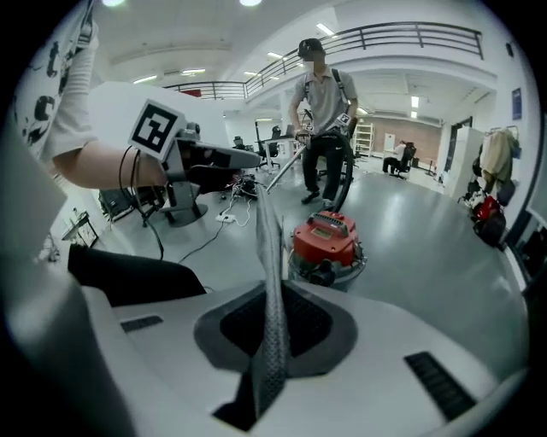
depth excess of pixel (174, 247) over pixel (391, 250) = 269mm.
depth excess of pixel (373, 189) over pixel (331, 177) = 601mm.
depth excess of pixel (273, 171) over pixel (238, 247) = 2136mm.
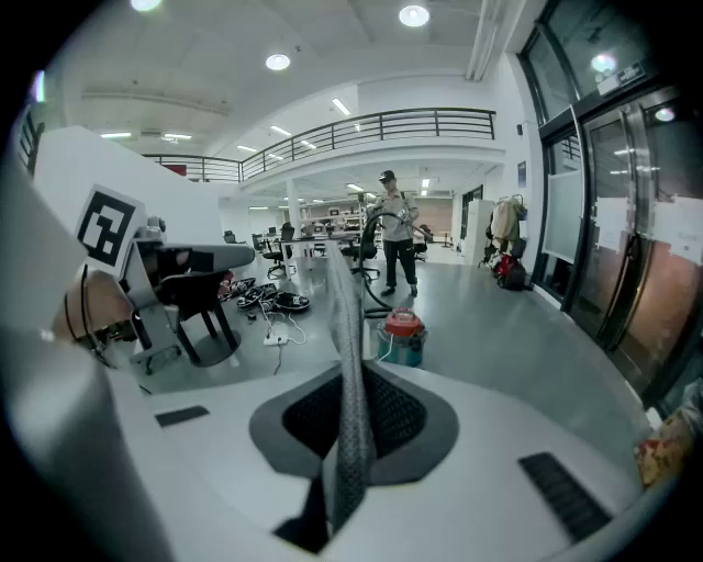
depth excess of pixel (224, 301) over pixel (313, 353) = 1005mm.
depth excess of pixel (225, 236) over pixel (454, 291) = 3133mm.
